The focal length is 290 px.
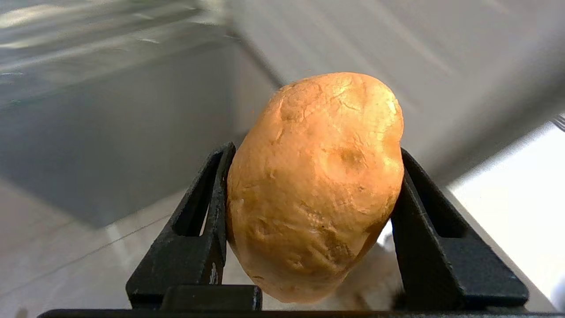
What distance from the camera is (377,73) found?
29.5 cm

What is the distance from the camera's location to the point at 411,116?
0.295 meters
